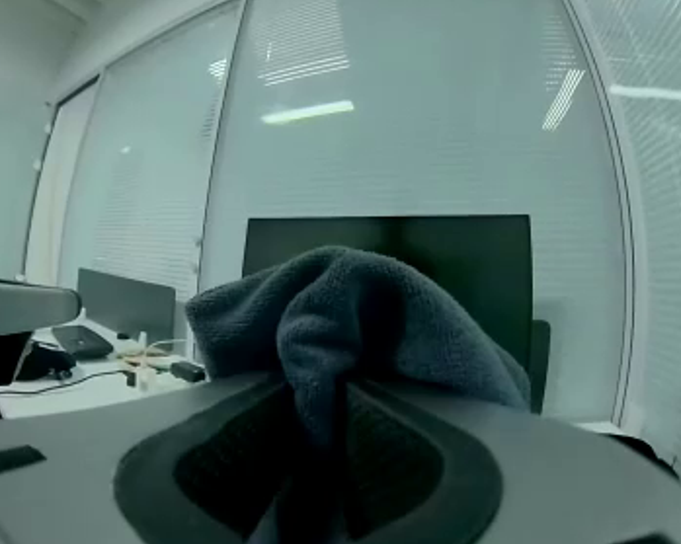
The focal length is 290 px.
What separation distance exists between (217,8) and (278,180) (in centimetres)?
112.4

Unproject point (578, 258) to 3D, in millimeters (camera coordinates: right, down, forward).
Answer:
(583, -15, 627)

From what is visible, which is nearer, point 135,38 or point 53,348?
point 53,348

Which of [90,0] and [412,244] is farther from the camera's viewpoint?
[90,0]

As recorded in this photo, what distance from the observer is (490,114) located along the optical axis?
693 millimetres

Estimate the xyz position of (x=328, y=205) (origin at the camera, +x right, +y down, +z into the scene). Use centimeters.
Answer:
(-3.3, -19.1, 83.7)

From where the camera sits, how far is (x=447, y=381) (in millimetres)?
85

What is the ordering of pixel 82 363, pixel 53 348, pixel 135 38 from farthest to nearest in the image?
pixel 135 38 → pixel 82 363 → pixel 53 348

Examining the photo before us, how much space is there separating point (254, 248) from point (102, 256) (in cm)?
112.7

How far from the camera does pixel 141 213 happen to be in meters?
1.127

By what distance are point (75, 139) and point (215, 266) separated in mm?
1803

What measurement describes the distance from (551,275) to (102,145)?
214.4 cm

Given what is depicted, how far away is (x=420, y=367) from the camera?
0.294 ft

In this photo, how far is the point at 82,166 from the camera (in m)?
1.371

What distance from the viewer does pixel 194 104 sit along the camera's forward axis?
1055 mm

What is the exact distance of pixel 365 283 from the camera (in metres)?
0.093

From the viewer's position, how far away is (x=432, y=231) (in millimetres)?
563

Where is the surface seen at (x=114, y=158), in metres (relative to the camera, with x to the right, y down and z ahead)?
(-1.218, -0.576, 1.247)

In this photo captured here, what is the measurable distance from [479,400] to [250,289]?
84 millimetres

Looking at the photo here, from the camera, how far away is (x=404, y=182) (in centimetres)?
76.9

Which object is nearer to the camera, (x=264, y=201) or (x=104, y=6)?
(x=264, y=201)

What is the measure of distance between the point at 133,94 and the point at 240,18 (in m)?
0.790

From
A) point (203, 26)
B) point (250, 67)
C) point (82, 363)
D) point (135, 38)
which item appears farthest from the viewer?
point (135, 38)
